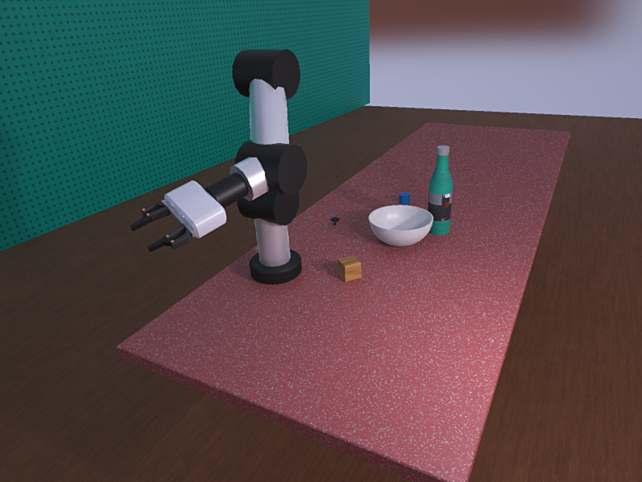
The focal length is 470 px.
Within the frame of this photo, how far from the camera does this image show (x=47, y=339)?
77.32 inches

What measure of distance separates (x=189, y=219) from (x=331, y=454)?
0.935 metres

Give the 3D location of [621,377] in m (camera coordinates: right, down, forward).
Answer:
(1.023, 0.466, 1.594)

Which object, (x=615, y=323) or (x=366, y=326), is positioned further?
(x=615, y=323)

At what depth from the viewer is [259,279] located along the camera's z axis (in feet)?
3.530

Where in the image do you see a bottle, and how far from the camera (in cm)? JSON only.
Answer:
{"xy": [440, 193], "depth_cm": 120.3}

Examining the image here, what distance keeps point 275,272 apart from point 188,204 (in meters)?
0.318

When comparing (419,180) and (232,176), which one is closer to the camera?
(232,176)

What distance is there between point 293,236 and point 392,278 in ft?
1.127

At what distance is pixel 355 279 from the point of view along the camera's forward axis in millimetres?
1075

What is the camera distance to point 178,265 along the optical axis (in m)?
2.480

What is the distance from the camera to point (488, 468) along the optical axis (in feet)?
4.315

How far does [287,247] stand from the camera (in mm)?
1084

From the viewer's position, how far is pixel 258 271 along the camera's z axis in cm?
107.0

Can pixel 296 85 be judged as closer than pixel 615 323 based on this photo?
Yes

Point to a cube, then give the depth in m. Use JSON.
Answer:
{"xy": [349, 268], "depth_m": 1.056}

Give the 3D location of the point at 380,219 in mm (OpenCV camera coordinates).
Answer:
(163, -58, 1276)

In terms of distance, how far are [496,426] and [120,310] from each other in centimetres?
162.5

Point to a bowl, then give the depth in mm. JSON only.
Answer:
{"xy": [400, 222], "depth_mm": 1286}

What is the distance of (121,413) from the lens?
1.574 m
